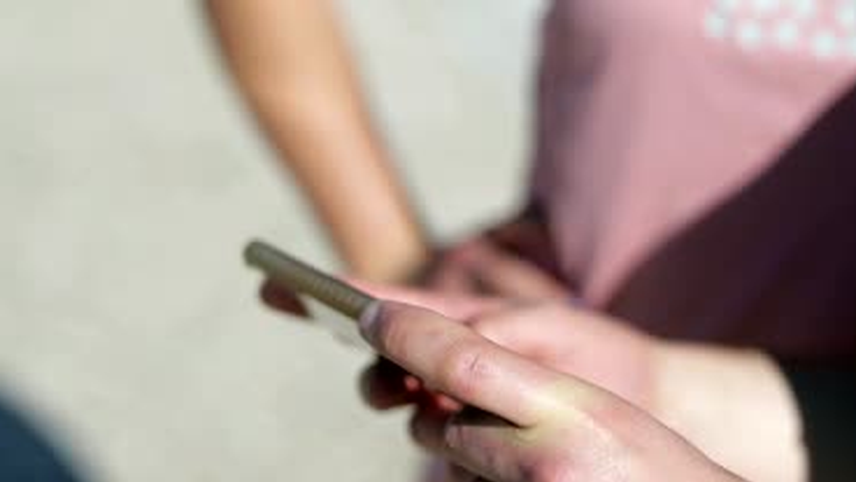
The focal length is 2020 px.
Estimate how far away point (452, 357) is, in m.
0.644
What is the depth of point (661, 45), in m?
0.797
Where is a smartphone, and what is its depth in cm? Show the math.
Position in the image: (312, 289)
Edge pixels: (247, 245), (366, 345)
Size in pixels = √((366 - 247)² + (345 - 245)²) = 155 px
True size ≈ 5.5 cm
Depth = focal length · true size / size in pixels = 2020 · 5.5 / 155 = 71.7 cm
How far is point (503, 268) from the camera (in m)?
0.885
